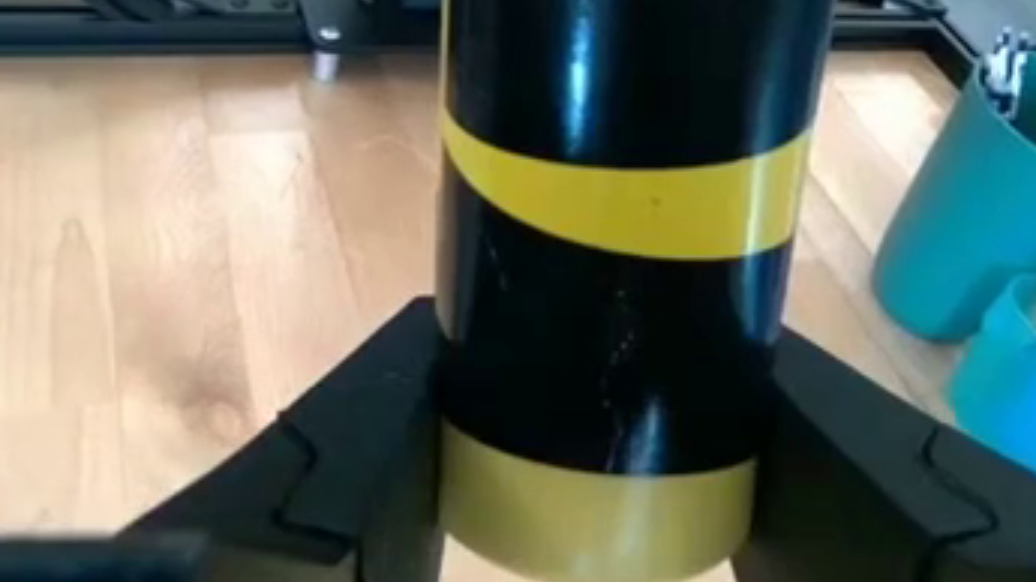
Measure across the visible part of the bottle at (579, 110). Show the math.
Physical span ≈ 3.1 cm
Edge pixels: (444, 105), (813, 119)
Span in the image = √((813 − 444)² + (119 − 105)²) = 369 px
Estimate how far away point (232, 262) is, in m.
0.40
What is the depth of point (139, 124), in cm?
44.3
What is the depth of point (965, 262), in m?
0.42
